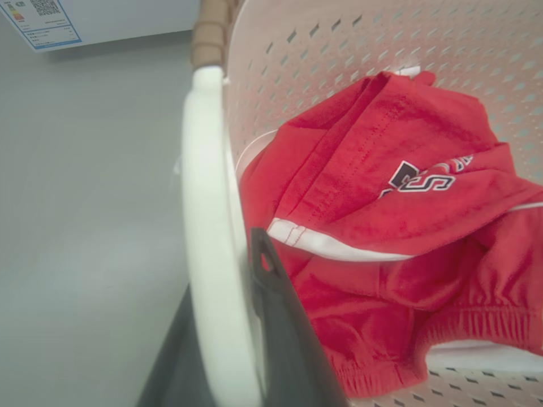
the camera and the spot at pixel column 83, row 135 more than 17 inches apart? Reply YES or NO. NO
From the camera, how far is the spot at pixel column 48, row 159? 8.9 inches
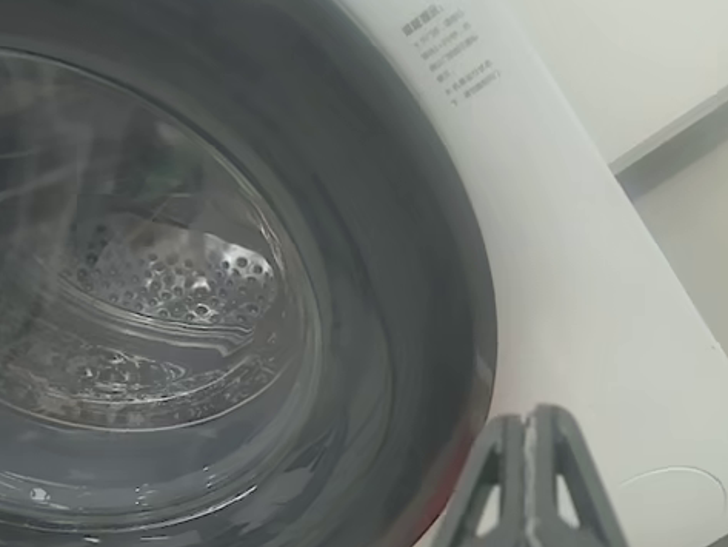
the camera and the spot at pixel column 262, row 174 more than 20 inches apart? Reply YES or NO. NO
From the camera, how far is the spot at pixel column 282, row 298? 18.6 inches
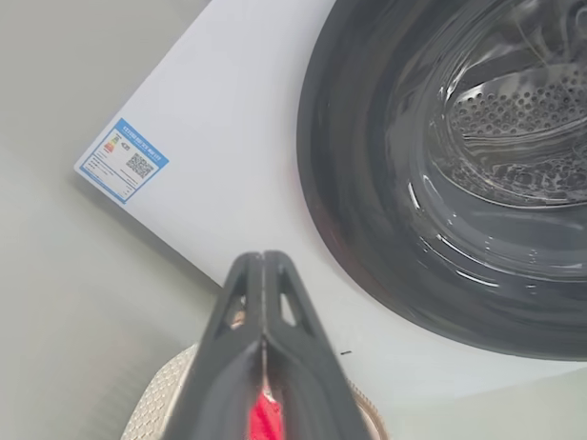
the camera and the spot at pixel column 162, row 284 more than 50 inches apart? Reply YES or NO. NO
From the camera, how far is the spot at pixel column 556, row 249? 17.2 inches
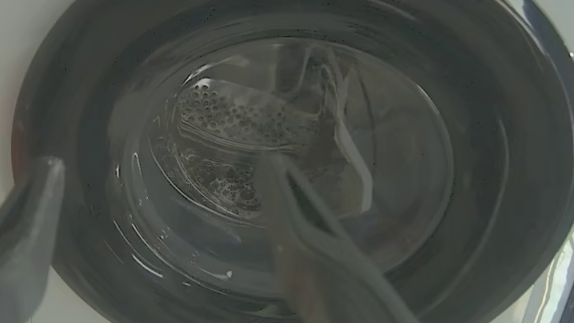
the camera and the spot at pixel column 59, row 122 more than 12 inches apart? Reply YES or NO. YES
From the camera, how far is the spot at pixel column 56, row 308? 22.5 inches
